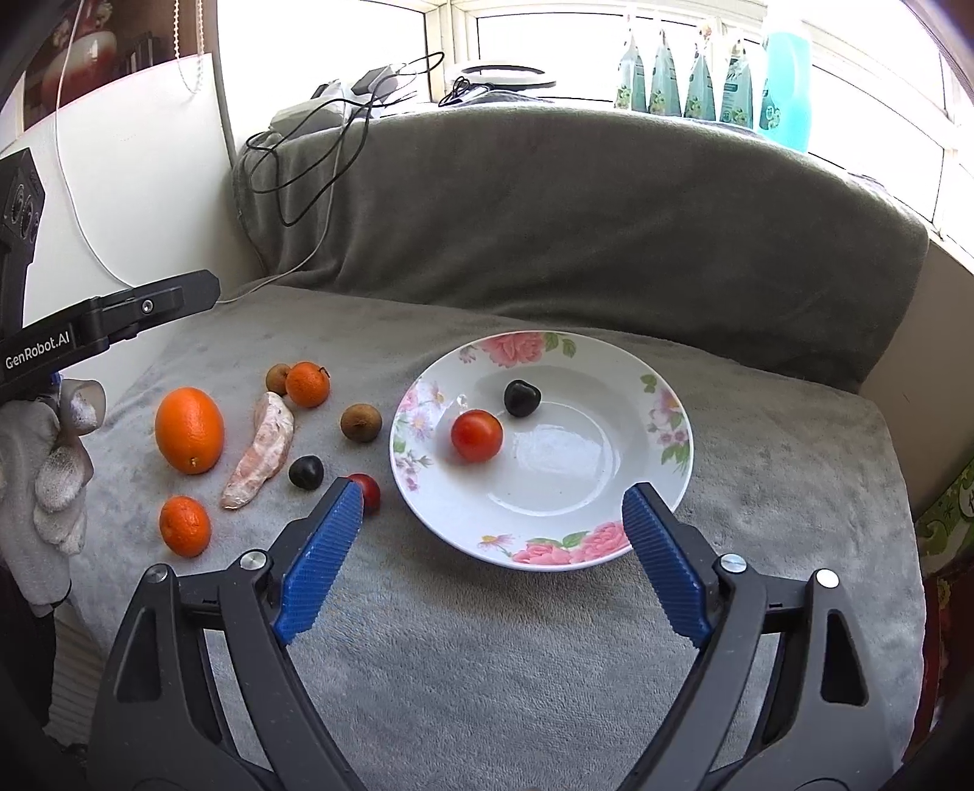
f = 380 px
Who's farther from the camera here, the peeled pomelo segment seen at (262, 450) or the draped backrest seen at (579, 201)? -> the draped backrest
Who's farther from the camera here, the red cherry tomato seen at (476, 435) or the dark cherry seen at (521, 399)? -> the dark cherry
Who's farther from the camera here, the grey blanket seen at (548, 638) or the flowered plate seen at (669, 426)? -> the flowered plate
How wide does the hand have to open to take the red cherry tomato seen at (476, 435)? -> approx. 3 cm
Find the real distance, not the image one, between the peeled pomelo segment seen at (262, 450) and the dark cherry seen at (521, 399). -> approx. 18 cm
